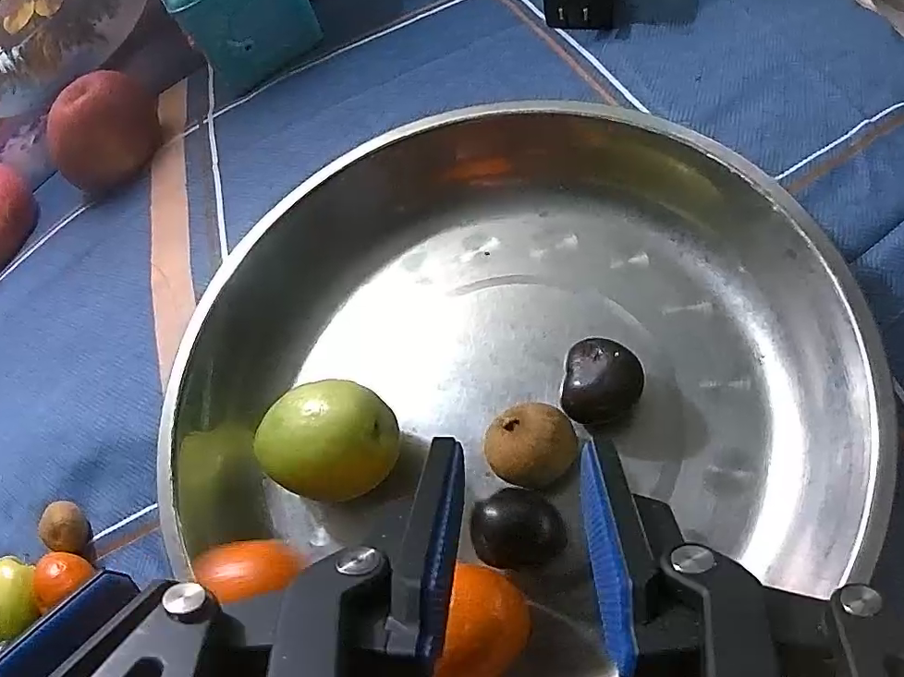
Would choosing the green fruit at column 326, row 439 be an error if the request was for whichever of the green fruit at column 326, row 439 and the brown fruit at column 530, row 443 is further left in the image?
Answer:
no
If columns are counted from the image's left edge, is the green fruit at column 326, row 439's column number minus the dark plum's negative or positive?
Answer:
negative
